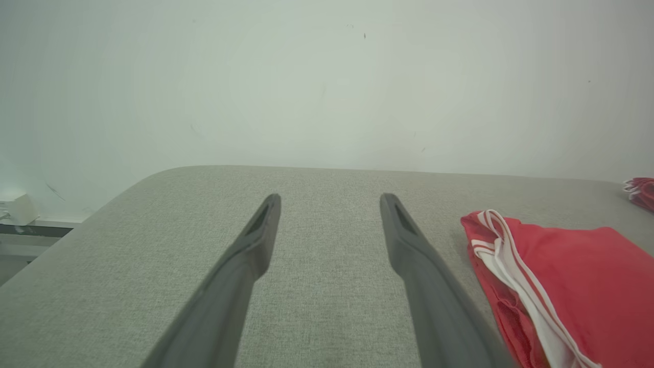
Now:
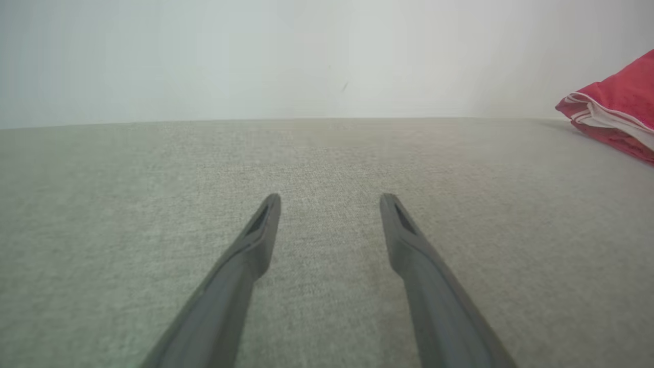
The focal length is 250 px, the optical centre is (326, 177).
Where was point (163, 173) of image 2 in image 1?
[356, 197]
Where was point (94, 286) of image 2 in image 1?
[353, 227]
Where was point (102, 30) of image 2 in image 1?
[297, 118]
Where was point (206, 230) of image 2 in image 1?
[379, 218]
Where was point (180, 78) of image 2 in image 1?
[330, 143]
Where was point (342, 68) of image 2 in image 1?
[431, 139]
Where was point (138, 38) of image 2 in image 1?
[313, 122]
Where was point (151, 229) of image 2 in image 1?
[361, 215]
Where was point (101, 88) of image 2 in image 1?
[289, 147]
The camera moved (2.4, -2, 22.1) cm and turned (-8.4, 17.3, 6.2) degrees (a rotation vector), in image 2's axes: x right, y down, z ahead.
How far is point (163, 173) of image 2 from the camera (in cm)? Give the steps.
Same point in image 1: (356, 197)
Lens distortion: small
Corrected for the turn = (356, 197) rotated by (8.4, -17.3, -6.2) degrees = (280, 161)
Parallax in x = 280 - 163 = 117 px
Pixels from centre = 280 - 326 = -46 px
Depth = (focal length × move right - pixels from centre × move ahead) / parallax = (250 × 2.4 - (-46) × 22.1) / 117 = (600 - (-1016.6)) / 117 = 1616.6 / 117 = 13.8 cm
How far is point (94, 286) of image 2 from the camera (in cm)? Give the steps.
Same point in image 1: (353, 227)
Lens distortion: too large to triangulate
Estimated depth ≈ 8.2 cm
